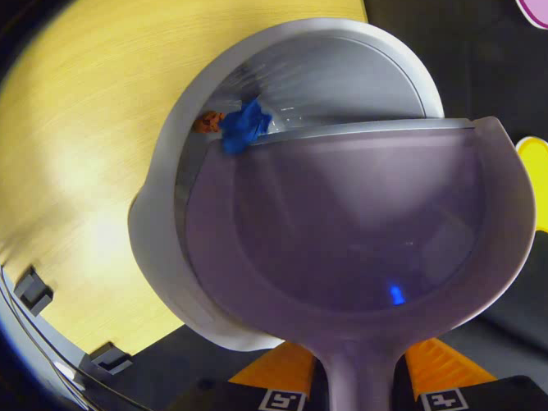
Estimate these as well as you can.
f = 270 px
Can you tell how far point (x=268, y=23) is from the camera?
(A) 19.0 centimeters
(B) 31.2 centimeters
B
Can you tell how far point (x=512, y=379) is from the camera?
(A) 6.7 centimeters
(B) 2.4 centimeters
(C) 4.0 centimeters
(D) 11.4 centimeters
C
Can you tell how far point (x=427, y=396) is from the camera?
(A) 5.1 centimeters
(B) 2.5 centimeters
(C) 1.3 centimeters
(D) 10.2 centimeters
A
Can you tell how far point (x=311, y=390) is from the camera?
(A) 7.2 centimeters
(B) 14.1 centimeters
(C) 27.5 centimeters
A
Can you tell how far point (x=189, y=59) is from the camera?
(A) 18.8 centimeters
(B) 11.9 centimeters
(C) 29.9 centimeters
C
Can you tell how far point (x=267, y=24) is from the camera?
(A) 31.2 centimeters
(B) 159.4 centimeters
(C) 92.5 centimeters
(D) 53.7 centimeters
A
